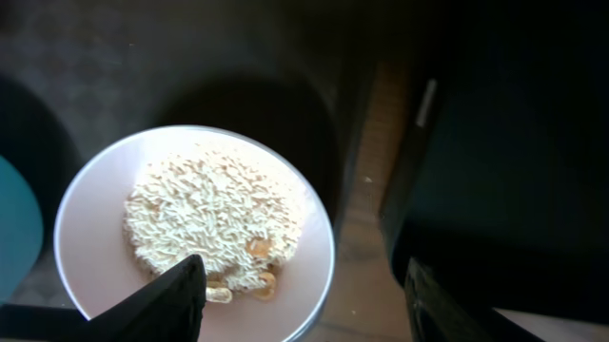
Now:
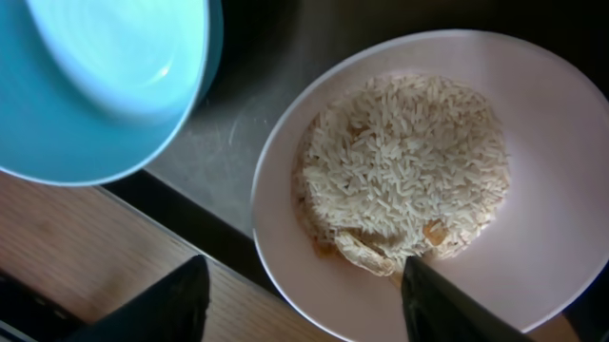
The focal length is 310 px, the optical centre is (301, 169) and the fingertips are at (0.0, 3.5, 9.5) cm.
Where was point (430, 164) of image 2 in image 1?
[219, 204]
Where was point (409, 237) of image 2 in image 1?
[241, 261]
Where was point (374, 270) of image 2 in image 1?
[223, 299]
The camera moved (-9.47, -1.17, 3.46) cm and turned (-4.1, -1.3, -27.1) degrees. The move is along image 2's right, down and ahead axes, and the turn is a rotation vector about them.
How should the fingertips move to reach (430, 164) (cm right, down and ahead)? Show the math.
Same point in image 1: (219, 204)
Lens distortion: small
With the camera's turn undone = (219, 204) rotated by (4.1, 1.3, 27.1) degrees = (225, 143)
Disparity in x = 225 - 430 = -205 px
Pixels from centre = 225 - 301 = -76 px
Depth = (focal length × move right - pixels from centre × move ahead) / disparity = (310 × (-9.47) - (-76) × 3.46) / (-205) = (-2935.7 - (-262.96)) / (-205) = -2672.74 / (-205) = 13.0 cm
Right of the camera = (x - centre x) × depth / focal length = (430 - 301) × 13.0 / 310 = 5.4 cm
Down from the camera = (y - centre y) × depth / focal length = (164 - 169) × 13.0 / 310 = -0.2 cm
From the fingertips = (right, down, depth) - fingertips = (5.4, -0.2, 13.0) - (0.0, 3.5, 9.5) = (5.4, -3.7, 3.5) cm
Would closing now pinch that exact spot? no
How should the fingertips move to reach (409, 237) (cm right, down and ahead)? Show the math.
Same point in image 1: (241, 261)
Lens distortion: small
With the camera's turn undone = (241, 261) rotated by (4.1, 1.3, 27.1) degrees = (219, 203)
Disparity in x = 219 - 409 = -190 px
Pixels from centre = 219 - 301 = -82 px
Depth = (focal length × move right - pixels from centre × move ahead) / disparity = (310 × (-9.47) - (-82) × 3.46) / (-190) = (-2935.7 - (-283.72)) / (-190) = -2651.98 / (-190) = 14.0 cm
Right of the camera = (x - centre x) × depth / focal length = (409 - 301) × 14.0 / 310 = 4.9 cm
Down from the camera = (y - centre y) × depth / focal length = (237 - 169) × 14.0 / 310 = 3.1 cm
From the fingertips = (right, down, depth) - fingertips = (4.9, 3.1, 14.0) - (0.0, 3.5, 9.5) = (4.9, -0.4, 4.5) cm
Would closing now pinch that exact spot? no
